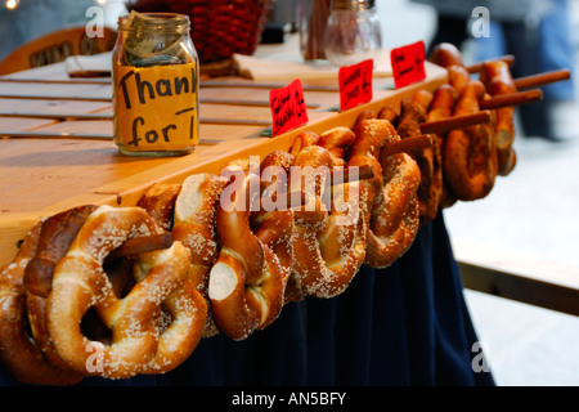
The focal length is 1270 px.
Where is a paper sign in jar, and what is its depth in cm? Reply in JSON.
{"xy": [156, 107], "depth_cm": 118.3}
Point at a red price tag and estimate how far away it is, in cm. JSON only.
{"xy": [287, 107], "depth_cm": 130.7}
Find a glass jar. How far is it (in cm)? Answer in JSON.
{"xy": [156, 85], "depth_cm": 117.7}
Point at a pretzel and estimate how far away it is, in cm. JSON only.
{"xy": [102, 298], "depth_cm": 100.7}
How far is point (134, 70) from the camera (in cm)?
117.6
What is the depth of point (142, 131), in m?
1.200
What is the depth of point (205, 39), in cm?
171.2
